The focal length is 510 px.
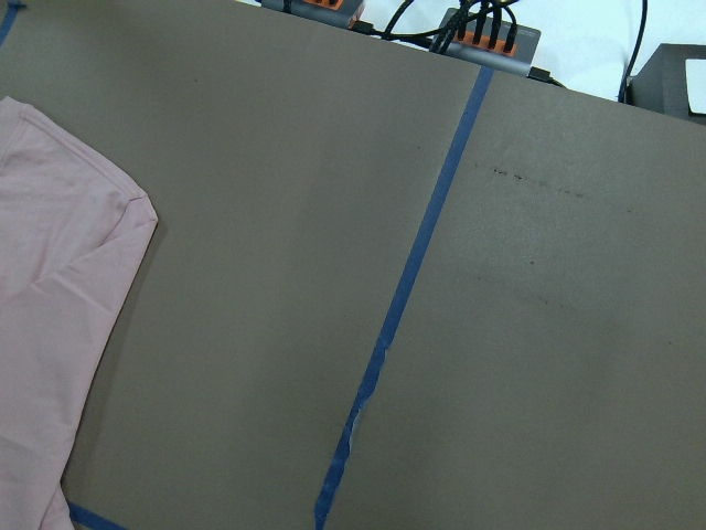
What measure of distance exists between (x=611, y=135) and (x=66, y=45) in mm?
442

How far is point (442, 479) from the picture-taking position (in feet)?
1.070

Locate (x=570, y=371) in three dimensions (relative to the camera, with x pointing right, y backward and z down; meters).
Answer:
(0.142, -0.334, 0.071)

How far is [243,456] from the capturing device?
34.1 centimetres

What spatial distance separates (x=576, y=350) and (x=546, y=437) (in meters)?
0.060

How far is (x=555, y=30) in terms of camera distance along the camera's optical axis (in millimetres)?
497

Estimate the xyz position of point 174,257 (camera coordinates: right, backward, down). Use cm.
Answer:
(-13.3, -37.8, -0.4)

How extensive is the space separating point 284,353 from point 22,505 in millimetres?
202

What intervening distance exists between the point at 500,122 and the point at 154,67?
279 mm

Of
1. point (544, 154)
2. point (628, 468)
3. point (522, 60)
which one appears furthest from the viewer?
point (522, 60)

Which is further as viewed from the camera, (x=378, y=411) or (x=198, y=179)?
(x=198, y=179)

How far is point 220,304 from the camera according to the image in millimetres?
366

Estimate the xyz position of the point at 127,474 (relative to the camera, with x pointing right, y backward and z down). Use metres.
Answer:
(-0.154, -0.345, 0.143)

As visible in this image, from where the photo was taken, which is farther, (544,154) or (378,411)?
(544,154)

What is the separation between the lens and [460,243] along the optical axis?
1.180ft

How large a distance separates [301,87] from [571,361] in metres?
0.281

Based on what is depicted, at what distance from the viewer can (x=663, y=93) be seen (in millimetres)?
406

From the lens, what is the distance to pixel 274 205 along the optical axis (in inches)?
14.94

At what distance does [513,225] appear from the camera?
35.9cm

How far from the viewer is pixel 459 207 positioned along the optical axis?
366 mm

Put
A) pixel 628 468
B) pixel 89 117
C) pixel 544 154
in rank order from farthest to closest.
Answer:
pixel 89 117 > pixel 544 154 > pixel 628 468

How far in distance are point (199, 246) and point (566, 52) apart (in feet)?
1.275
